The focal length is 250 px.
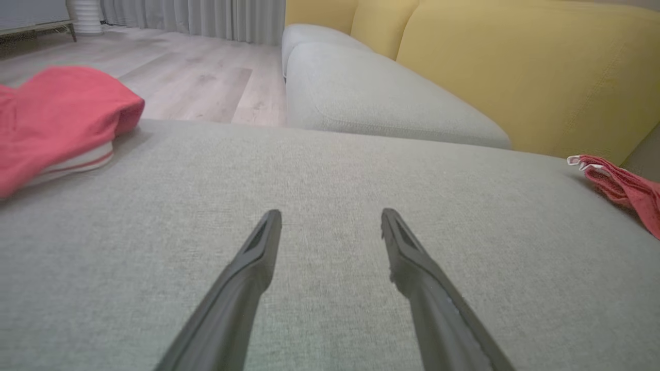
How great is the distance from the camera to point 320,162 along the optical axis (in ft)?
0.91

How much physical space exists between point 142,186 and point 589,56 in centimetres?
86.3

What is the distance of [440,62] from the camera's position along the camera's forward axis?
1.04m

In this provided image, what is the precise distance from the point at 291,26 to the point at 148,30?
197.9 cm

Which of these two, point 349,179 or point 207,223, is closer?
point 207,223

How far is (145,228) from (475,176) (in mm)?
337

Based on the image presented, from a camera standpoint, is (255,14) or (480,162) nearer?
(480,162)

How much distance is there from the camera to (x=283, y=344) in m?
0.13

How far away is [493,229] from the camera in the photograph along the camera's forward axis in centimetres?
22.7

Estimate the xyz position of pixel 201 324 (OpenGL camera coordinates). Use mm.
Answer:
(-31, -31, -60)

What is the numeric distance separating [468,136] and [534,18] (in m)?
0.43

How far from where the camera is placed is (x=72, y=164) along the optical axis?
0.641 feet

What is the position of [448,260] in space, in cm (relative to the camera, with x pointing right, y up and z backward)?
(8.9, -4.9, -18.9)

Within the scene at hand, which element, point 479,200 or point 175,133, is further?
point 175,133

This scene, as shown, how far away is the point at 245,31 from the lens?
3.06 m

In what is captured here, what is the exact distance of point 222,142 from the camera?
286 mm

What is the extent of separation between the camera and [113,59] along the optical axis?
5.605 feet
